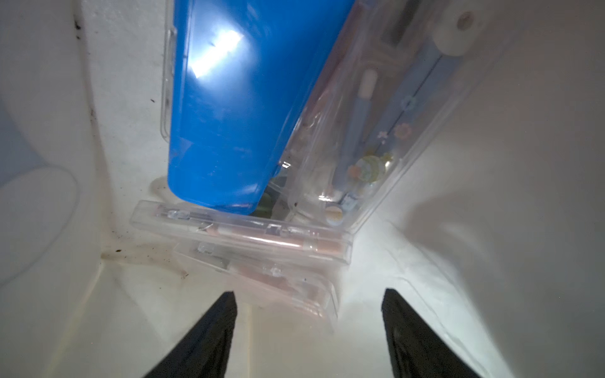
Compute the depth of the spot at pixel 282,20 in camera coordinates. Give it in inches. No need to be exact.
About 3 inches from the camera.
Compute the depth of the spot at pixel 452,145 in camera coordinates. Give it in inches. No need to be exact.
About 4 inches from the camera.
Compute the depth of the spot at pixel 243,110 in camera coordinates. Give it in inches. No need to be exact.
About 4 inches from the camera.
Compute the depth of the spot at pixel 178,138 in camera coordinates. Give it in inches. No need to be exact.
About 4 inches from the camera.
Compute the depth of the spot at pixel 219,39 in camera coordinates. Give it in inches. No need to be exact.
About 3 inches from the camera.
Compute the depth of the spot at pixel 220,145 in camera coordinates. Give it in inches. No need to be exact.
About 4 inches from the camera.
